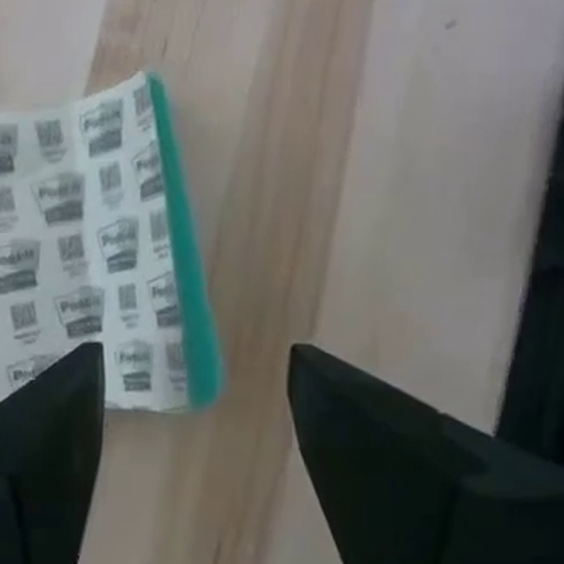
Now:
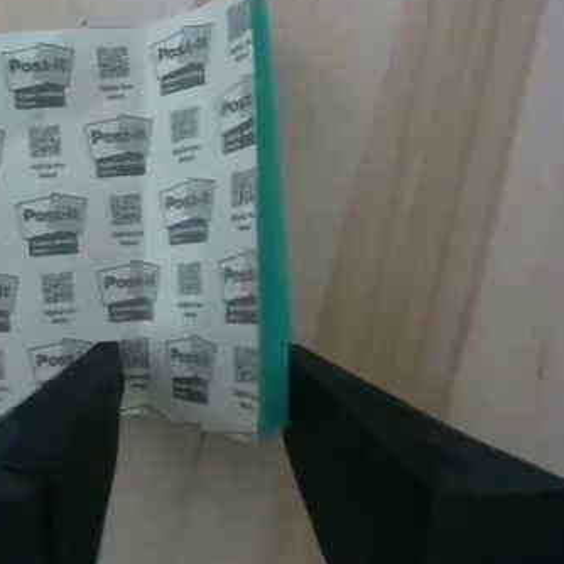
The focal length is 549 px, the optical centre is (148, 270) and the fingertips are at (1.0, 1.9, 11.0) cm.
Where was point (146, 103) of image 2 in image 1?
[78, 163]
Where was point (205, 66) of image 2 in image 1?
[120, 133]
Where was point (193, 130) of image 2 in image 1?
[117, 182]
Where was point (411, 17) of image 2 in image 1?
[262, 64]
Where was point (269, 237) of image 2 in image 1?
[182, 260]
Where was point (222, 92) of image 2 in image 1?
[135, 153]
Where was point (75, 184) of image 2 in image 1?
[28, 232]
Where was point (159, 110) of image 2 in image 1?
[89, 168]
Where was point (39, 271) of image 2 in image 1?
[7, 304]
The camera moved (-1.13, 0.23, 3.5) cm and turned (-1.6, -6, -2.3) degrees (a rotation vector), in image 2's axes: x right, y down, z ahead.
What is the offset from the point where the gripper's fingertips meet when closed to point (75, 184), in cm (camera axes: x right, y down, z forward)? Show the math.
In image 1: (28, 232)
Lens distortion: small
Corrected for the turn = (28, 232) rotated by (1.6, 6, 2.3) degrees = (89, 214)
Shift in y = 214 - 184 = 30 px
Pixels from centre = 214 - 270 = -56 px
Depth = (focal length * move down - pixels from centre * move ahead) / shift = (549 * 0.23 - (-56) * 3.5) / 30 = (126.27 - (-196)) / 30 = 322.27 / 30 = 10.7 cm
Right of the camera = (x - centre x) * depth / focal length = (75 - 148) * 10.7 / 549 = -1.4 cm
Down from the camera = (y - centre y) * depth / focal length = (184 - 270) * 10.7 / 549 = -1.7 cm
From the fingertips = (right, down, depth) - fingertips = (-1.4, -1.7, 10.7) - (1.0, 1.9, 11.0) = (-2.4, -3.6, -0.3) cm
Would the fingertips close on that exact spot? no
